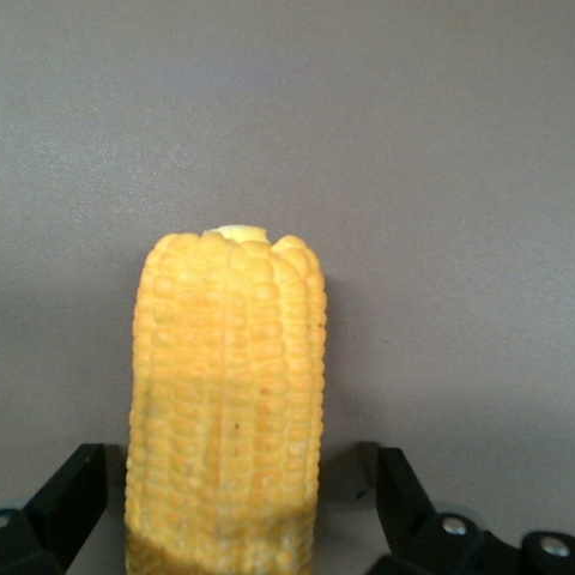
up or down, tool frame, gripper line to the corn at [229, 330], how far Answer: Up 5.7 cm.
